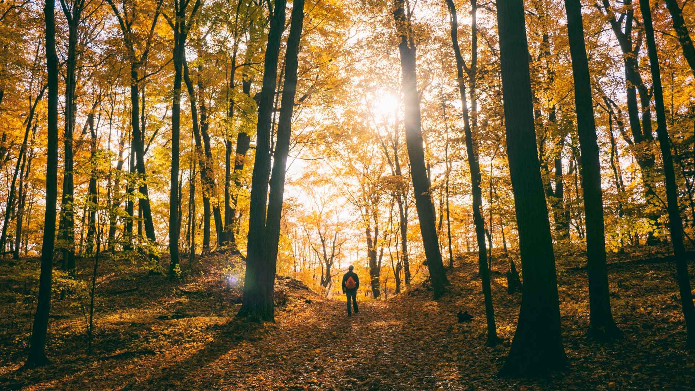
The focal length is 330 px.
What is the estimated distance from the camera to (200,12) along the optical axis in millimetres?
12539

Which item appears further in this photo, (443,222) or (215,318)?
(443,222)

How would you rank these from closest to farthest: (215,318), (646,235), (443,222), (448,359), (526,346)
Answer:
1. (526,346)
2. (448,359)
3. (215,318)
4. (646,235)
5. (443,222)

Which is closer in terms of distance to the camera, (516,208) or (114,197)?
(516,208)

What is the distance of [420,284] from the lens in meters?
14.6

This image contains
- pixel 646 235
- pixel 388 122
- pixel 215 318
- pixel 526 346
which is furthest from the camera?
pixel 388 122

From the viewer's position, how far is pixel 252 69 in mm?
14516

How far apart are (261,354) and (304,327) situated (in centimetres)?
284

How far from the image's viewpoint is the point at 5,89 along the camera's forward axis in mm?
14094

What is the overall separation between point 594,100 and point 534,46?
469 cm

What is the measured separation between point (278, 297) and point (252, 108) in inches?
280

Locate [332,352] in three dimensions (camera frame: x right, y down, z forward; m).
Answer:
(-0.33, 3.49, 7.39)

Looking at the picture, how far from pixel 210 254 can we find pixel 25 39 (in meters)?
11.7

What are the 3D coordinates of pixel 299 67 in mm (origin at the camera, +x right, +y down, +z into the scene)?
(-2180, -5833, 15141)

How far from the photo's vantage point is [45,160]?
1766 cm

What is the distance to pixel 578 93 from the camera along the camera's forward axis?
6.37 m

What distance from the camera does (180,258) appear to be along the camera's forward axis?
15.2m

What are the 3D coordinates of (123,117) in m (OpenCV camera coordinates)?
(-12.59, -4.37, 18.77)

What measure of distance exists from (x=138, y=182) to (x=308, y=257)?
38.5 metres

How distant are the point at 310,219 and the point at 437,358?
20.1m

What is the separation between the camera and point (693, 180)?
6605 millimetres

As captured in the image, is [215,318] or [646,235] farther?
[646,235]

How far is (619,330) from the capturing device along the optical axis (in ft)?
19.1
